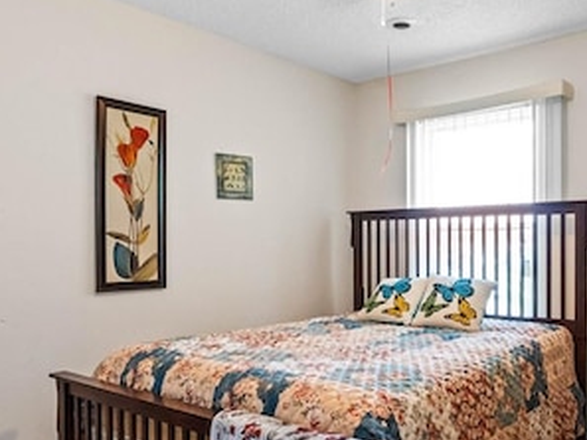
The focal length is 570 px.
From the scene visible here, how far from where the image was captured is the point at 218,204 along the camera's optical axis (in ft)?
11.7

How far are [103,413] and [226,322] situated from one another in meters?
1.28

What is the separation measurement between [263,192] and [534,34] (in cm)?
196

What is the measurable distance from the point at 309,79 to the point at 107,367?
99.7 inches

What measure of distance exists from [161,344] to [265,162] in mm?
1670

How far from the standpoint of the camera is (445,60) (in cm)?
385

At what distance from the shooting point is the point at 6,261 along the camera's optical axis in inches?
109

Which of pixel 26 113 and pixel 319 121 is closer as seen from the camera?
pixel 26 113

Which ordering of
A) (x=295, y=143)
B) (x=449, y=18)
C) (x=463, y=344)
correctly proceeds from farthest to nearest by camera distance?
(x=295, y=143) > (x=449, y=18) > (x=463, y=344)

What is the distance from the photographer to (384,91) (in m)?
4.30

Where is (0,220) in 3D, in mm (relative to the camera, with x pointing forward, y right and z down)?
(2763, -1285, 7)

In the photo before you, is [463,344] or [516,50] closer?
[463,344]

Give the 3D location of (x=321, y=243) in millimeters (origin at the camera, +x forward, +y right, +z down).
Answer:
(4237, 228, 181)

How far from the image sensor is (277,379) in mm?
1900

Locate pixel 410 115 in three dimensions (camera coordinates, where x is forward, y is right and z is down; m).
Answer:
(3.97, 0.84, -0.74)

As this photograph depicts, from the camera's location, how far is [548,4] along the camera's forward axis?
2909 mm

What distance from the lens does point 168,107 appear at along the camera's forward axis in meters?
3.36

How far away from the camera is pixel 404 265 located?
152 inches

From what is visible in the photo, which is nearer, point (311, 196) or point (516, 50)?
point (516, 50)

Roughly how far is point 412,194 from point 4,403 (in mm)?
2686

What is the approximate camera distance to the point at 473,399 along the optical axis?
194 cm

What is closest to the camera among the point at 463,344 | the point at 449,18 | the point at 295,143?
the point at 463,344

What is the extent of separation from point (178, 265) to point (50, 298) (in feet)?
2.30
